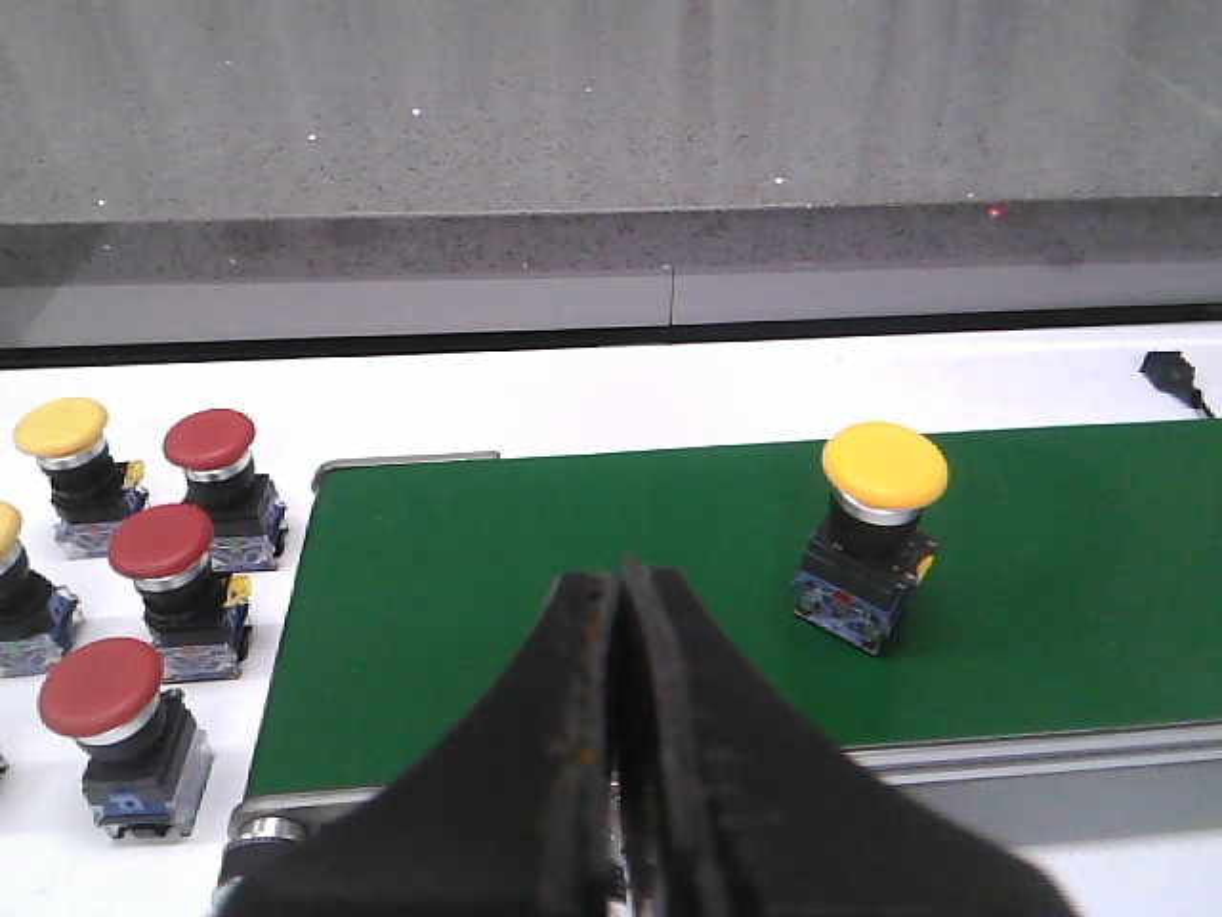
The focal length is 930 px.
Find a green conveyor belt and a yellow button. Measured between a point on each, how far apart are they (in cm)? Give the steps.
Green conveyor belt: at (1066, 610), depth ≈ 34.2 cm
Yellow button: at (881, 463), depth ≈ 29.5 cm
Difference across the image ≈ 9.7 cm
Depth difference = 34.2 - 29.5 = 4.7 cm
Total distance = √(difference across the image² + depth difference²) = √(9.7² + 4.7²) = 10.8 cm
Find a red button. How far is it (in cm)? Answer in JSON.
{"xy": [104, 682], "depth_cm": 31.4}
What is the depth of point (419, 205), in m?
0.54
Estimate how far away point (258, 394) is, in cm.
55.5
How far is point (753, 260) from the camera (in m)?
0.56
